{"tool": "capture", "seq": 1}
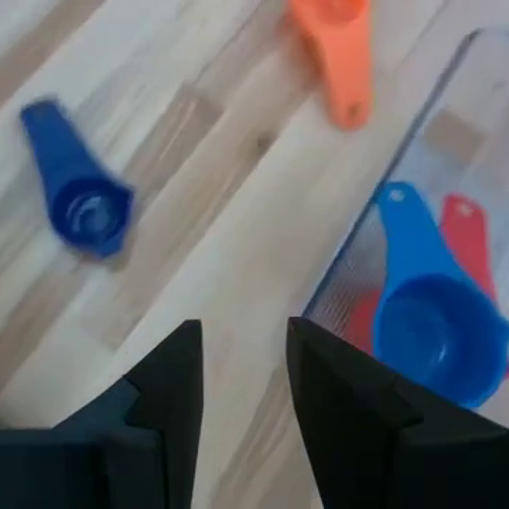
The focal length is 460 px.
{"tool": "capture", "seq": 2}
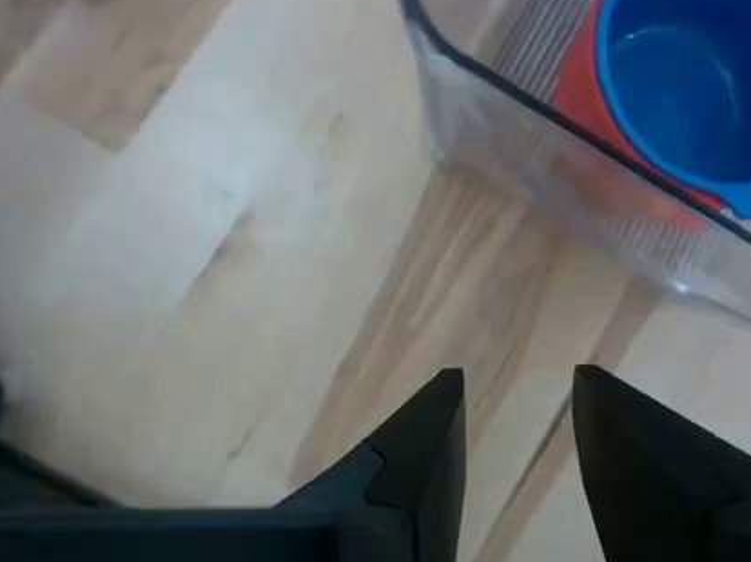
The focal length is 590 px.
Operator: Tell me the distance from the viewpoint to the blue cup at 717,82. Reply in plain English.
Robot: From the lens, the blue cup at 717,82 is about 21.7 cm away.
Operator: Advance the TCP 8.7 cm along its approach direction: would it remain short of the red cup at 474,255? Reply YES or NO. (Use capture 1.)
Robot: YES
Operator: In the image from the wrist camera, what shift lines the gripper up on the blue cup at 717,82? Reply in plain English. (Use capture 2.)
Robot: The sideways and vertical offset from the gripper's axis to the blue cup at 717,82 is 8.3 cm to the right and 5.4 cm up.
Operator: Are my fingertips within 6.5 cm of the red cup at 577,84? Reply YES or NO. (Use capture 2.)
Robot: NO
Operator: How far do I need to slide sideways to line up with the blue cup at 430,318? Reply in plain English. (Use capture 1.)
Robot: Laterally, the blue cup at 430,318 lies away from the gripper tips by 14.3 cm to the right.
